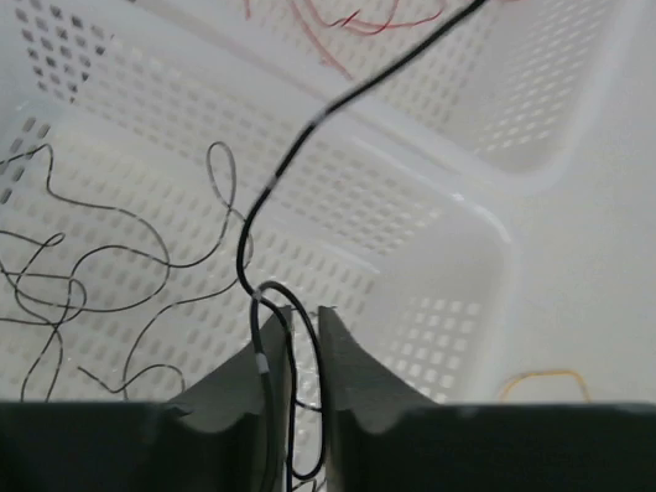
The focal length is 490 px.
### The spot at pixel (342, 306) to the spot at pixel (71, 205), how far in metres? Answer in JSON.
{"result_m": 0.194}

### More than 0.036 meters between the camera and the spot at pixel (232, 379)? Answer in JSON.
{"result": true}

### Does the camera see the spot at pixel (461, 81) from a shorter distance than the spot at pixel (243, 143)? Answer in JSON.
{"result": false}

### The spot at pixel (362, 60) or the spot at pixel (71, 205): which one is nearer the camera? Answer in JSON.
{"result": "spot at pixel (71, 205)"}

